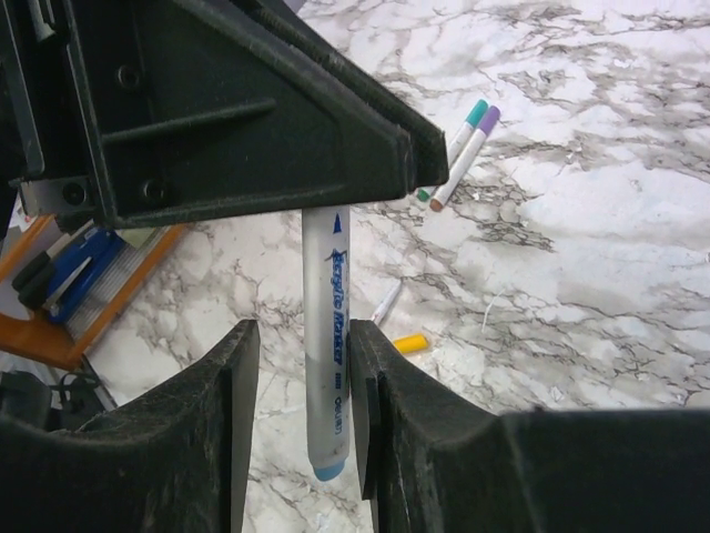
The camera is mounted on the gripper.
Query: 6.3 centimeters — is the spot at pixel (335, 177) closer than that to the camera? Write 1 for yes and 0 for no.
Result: 0
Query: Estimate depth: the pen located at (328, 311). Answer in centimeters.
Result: Approximately 13.2 centimeters
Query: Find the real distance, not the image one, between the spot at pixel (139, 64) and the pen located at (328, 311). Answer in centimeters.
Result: Approximately 8.4 centimeters
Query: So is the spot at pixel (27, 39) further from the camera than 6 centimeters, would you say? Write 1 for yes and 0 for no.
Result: 1
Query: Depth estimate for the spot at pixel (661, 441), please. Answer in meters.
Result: Approximately 0.034 meters
